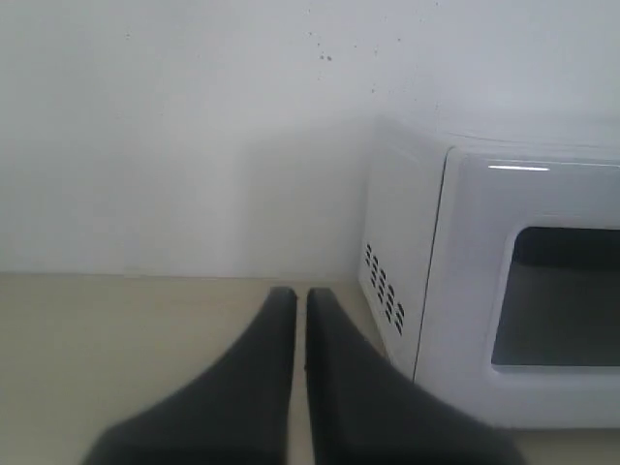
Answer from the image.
The actual distance between the spot at pixel x=208, y=21 and the spot at pixel x=367, y=316 is close to 414 mm.
The spot at pixel x=131, y=337 has a depth from the camera of 544 mm.
From the lens, the spot at pixel x=367, y=316 is about 617 mm away.
The distance from the camera to the spot at pixel x=419, y=15 is 584 mm.
The camera is separated from the spot at pixel x=505, y=181 by 338 mm.
